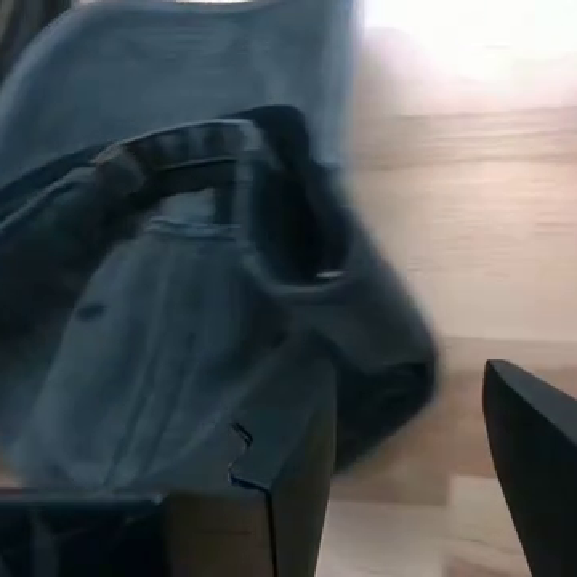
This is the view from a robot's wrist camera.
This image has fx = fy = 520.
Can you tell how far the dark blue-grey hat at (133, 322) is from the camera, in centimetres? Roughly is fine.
Around 19 centimeters.
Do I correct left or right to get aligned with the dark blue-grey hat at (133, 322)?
Left!
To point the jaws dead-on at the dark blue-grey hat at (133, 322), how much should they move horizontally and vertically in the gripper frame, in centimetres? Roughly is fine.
Left by 9 centimeters, down by 2 centimeters.
